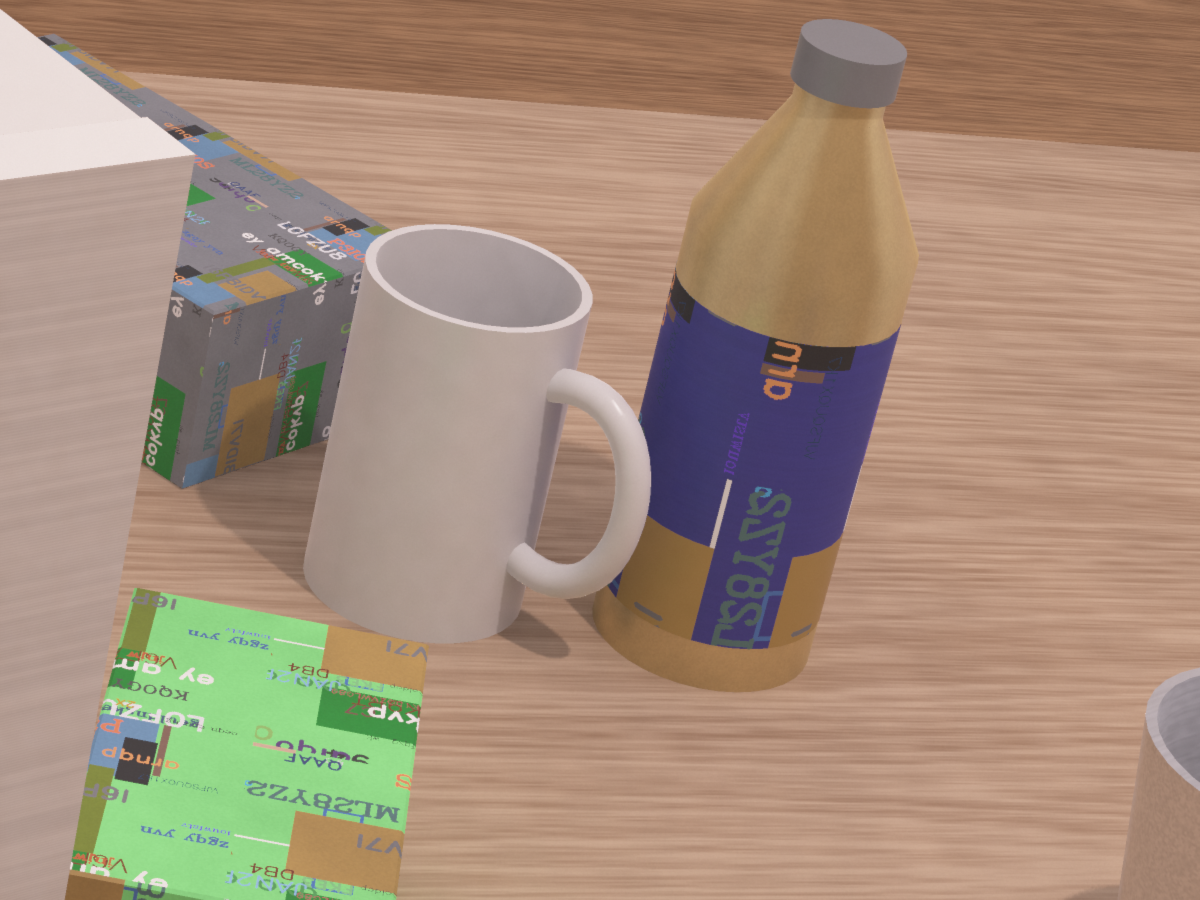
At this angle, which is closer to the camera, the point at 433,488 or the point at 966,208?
the point at 433,488

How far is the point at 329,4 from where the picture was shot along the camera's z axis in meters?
3.719

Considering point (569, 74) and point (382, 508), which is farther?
point (569, 74)

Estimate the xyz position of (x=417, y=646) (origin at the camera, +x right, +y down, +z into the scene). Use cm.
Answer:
(-4.6, 4.9, 94.6)

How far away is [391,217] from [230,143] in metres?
0.131

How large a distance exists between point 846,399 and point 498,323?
112 mm

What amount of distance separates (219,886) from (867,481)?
0.439 meters

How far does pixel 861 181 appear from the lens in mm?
1038

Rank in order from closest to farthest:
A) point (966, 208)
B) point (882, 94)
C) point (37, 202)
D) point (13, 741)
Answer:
1. point (37, 202)
2. point (13, 741)
3. point (882, 94)
4. point (966, 208)

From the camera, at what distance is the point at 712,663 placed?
109.2cm

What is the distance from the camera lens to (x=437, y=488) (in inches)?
41.82

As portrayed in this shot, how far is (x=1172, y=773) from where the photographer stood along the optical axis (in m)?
0.943

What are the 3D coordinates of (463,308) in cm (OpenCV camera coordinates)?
(-4.0, -4.1, 110.5)

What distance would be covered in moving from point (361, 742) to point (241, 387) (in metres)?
0.252

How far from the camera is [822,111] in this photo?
103.4cm

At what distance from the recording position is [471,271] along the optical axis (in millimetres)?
1099

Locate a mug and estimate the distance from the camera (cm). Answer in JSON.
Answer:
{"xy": [461, 438], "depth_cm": 105.5}

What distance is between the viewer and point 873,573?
1.179 meters
